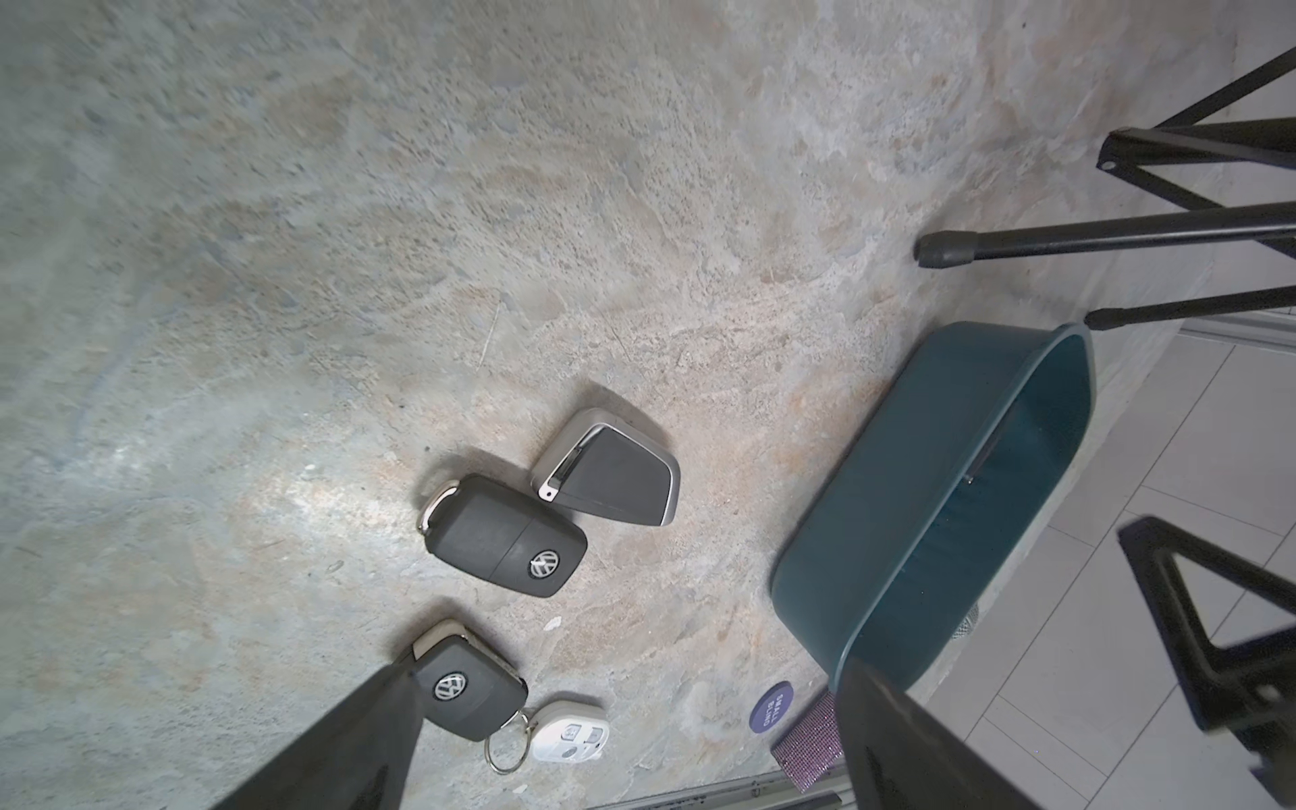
Imagine arms parked at each side of the frame. Which arm, right or left, would need to stretch less to reach the dark teal storage box near <956, 462>?

right

If this image were a map with north pointing up, which of the black car key near <497, 532> or the small white remote near <569, 738> would lie further north?

the black car key

